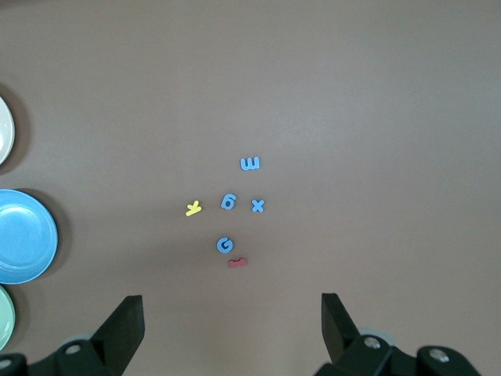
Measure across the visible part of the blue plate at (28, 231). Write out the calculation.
Physical size: about 17.7 cm
Opposite edges: (28, 195), (28, 280)
Apparent size = 280 - 195 = 85 px
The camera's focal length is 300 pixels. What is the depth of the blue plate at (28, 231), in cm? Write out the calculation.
Depth = focal length * physical size / apparent size = 300 * 17.7 / 85 = 62.5 cm
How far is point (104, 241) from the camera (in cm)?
63.7
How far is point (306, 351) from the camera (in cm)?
65.8
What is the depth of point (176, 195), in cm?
62.5
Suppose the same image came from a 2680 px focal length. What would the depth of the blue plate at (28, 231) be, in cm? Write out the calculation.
Depth = focal length * physical size / apparent size = 2680 * 17.7 / 85 = 558.1 cm
